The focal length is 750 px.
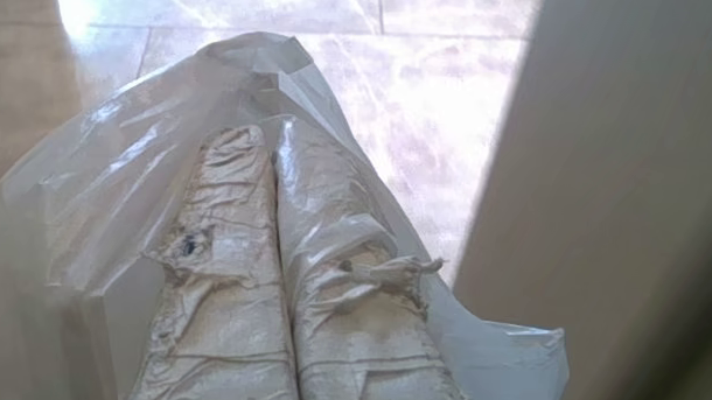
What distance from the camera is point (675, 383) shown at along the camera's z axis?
10.15 inches

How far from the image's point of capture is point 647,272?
261mm

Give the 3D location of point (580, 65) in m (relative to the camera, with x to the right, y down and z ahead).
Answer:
(0.088, -0.054, 0.328)

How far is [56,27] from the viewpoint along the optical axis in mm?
1306

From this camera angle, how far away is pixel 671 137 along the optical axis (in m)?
0.251

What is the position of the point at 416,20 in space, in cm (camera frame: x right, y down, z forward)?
(9.9, -32.4, 140.8)

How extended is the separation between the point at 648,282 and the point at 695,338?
21 mm

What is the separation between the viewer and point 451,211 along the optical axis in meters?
1.090

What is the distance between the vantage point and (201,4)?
1.395 m

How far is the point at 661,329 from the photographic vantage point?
0.255 m

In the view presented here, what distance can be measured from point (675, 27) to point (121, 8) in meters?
1.269

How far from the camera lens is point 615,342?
27.7 centimetres

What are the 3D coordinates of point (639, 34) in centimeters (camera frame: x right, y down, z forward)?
(9.3, -5.6, 27.8)

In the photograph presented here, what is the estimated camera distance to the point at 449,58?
4.381 feet

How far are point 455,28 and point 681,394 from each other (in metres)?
1.201

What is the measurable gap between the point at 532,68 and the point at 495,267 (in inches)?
4.37
